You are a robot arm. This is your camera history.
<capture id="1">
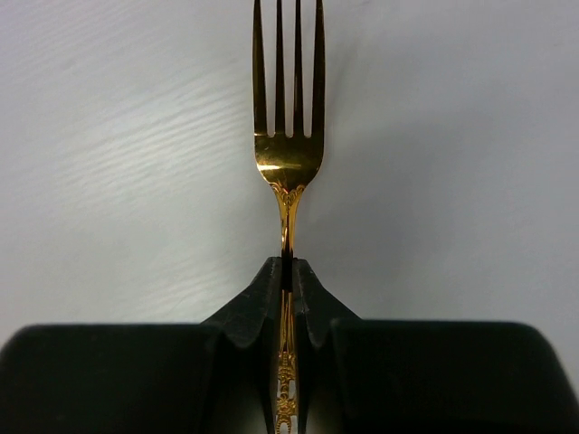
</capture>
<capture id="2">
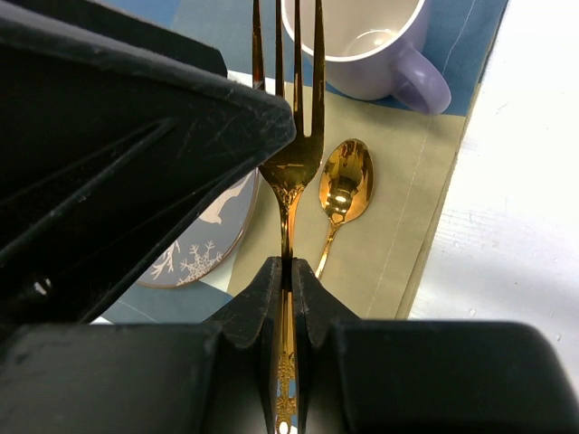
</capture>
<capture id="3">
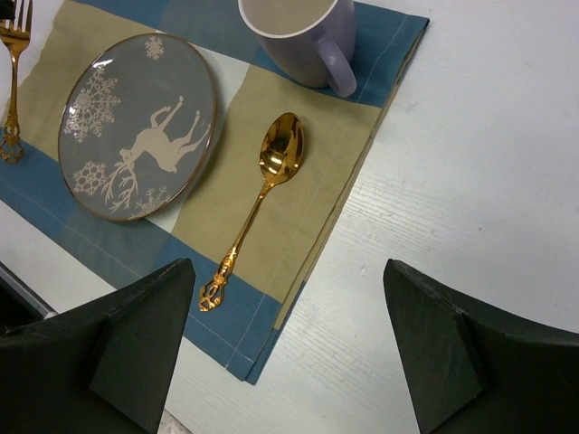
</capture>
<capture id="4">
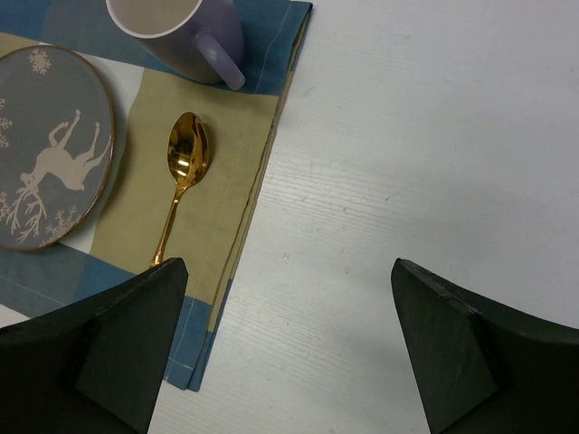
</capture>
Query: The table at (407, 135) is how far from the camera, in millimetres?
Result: approximately 293 mm
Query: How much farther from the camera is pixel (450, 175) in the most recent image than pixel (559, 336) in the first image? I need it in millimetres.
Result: 108 mm
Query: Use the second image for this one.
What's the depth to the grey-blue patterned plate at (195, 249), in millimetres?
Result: approximately 324 mm
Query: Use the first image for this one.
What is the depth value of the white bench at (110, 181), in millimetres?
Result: approximately 148 mm
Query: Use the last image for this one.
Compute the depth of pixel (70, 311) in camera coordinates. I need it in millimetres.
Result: approximately 89 mm
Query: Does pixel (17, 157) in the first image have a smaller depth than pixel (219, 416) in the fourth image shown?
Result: yes
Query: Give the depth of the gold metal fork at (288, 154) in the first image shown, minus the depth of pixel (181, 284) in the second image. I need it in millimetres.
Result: -185 mm
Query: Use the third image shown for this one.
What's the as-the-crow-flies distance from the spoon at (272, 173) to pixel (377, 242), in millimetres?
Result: approximately 112 mm
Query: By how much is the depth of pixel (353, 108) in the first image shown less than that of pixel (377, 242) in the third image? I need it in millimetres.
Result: 159 mm
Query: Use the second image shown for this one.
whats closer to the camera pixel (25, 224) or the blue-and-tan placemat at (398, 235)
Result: pixel (25, 224)
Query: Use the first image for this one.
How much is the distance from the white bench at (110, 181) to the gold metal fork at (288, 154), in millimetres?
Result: approximately 77 mm
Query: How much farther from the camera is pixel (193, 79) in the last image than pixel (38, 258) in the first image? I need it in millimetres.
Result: 165 mm
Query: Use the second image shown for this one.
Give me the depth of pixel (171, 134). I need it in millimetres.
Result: approximately 79 mm
